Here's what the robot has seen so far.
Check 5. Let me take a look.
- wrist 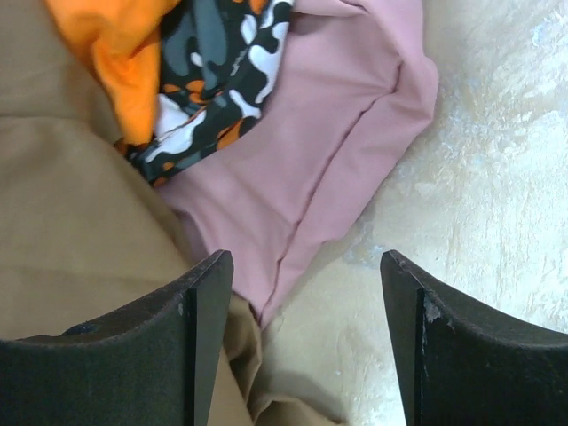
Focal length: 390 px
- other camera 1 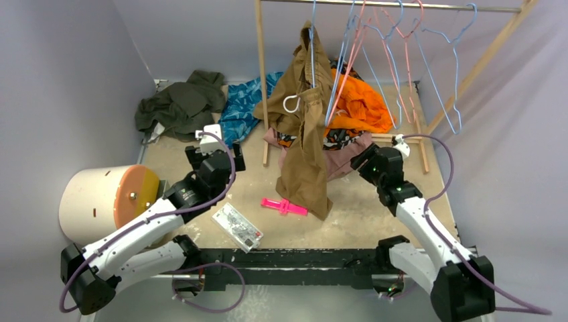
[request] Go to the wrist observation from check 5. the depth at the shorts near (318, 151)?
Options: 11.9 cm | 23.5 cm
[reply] 23.5 cm
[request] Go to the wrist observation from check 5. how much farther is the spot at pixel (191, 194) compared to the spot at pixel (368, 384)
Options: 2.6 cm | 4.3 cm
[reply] 4.3 cm
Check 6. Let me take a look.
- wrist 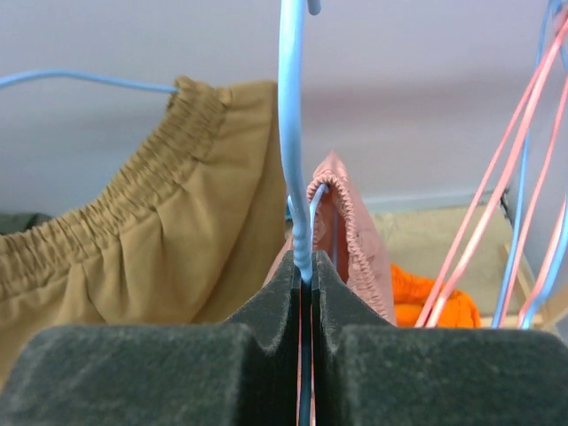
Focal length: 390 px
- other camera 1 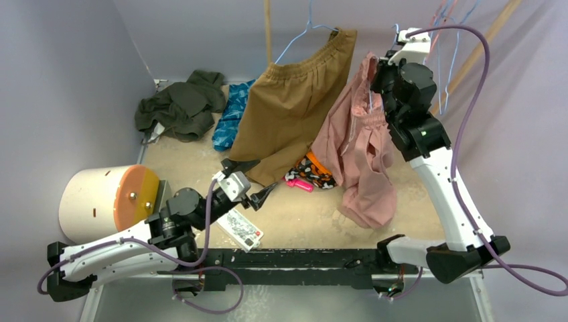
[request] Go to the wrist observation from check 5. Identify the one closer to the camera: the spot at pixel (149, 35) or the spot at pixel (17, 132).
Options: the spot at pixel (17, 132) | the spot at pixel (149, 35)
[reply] the spot at pixel (17, 132)
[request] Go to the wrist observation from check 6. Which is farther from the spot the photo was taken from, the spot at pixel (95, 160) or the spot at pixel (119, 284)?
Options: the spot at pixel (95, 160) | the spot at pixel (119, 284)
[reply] the spot at pixel (95, 160)
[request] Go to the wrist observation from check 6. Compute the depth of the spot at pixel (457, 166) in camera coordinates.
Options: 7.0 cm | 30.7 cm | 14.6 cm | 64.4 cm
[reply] 64.4 cm
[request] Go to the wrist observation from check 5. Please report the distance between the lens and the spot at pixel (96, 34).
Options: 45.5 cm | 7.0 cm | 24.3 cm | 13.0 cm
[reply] 24.3 cm
